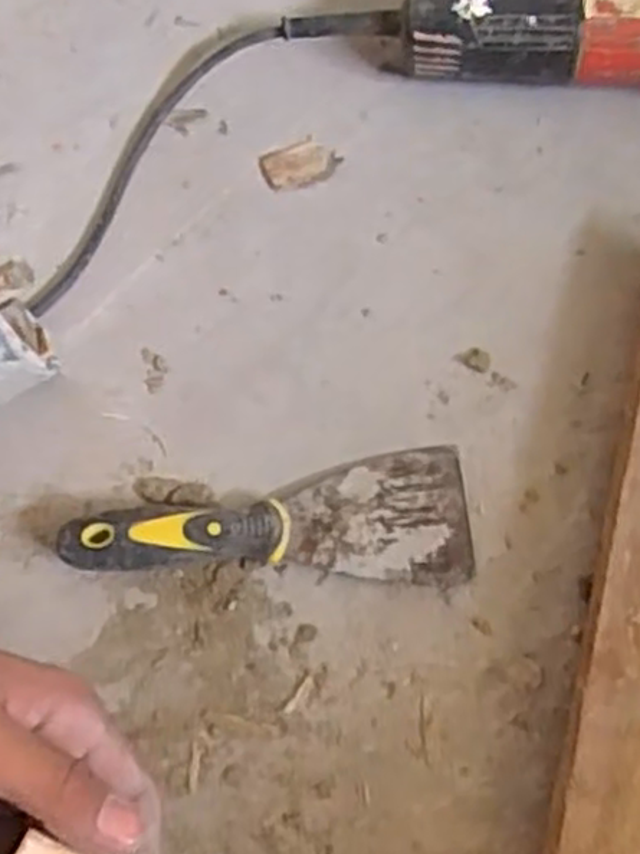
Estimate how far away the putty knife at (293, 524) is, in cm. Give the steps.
Opposite edges: (57, 556), (467, 506)
Real size across the view ≈ 20.4 cm
Size in pixels = √((467 - 57)² + (556 - 506)²) = 413 px
Focal length ≈ 950 px
Depth = focal length × real size / size in pixels = 950 × 20.4 / 413 = 46.9 cm
